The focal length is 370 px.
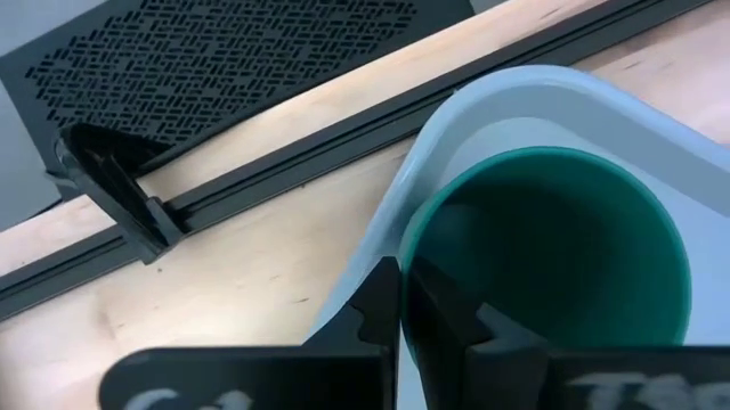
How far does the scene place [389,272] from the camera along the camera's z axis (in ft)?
0.303

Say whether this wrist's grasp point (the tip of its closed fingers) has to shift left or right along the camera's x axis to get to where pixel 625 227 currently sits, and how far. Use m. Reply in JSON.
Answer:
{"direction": "right", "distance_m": 0.068}

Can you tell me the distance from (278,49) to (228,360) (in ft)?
1.676

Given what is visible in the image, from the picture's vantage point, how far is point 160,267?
0.211 m

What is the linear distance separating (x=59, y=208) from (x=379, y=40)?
0.394m

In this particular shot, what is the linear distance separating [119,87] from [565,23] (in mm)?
541

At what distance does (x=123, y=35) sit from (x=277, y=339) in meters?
0.502

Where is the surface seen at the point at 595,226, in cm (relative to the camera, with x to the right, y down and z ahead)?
(7.5, 0.6, 12.1)

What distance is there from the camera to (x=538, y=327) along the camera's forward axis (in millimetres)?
140

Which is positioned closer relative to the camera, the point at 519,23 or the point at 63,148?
the point at 63,148

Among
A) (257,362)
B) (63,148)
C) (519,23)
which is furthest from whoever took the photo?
(519,23)

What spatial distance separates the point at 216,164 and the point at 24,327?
0.152 meters

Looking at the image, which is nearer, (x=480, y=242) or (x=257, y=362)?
(x=257, y=362)

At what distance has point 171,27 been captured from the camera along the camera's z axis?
0.488 metres

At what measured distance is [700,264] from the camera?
0.197 m

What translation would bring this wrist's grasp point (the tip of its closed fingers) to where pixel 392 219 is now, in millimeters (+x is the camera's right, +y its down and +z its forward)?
(2, -14, 75)

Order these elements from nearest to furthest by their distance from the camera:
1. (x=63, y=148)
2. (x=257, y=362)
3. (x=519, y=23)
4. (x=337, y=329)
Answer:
1. (x=257, y=362)
2. (x=337, y=329)
3. (x=63, y=148)
4. (x=519, y=23)

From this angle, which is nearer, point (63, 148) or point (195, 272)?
point (63, 148)

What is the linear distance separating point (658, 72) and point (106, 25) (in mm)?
615

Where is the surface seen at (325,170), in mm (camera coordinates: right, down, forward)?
(-22, -20, 194)

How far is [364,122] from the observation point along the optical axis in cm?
18.6

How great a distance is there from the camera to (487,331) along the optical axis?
0.063 meters

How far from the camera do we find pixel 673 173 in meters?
0.192

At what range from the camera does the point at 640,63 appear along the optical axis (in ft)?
0.649

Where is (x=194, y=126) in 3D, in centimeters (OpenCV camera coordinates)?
(-23.2, -11.0, 49.1)

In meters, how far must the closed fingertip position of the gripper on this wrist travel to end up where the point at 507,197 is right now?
0.064

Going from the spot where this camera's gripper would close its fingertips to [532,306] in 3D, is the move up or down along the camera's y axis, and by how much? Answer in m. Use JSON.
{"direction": "down", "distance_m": 0.020}
